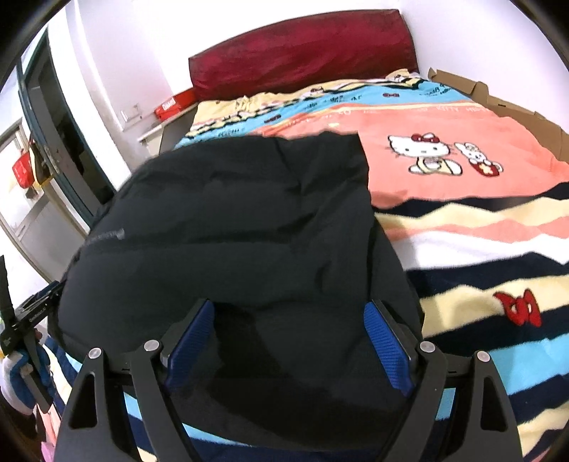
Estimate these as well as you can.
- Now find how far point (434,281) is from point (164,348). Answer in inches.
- Just about 9 inches.
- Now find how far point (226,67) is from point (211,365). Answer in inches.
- Just about 60 inches.
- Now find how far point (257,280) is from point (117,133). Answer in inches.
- Just about 56 inches.
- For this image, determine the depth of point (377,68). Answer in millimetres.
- Depth: 911 millimetres.
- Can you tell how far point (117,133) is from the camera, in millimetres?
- Estimated at 877 millimetres.
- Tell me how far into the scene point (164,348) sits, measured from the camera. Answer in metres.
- Roughly 0.06 metres.
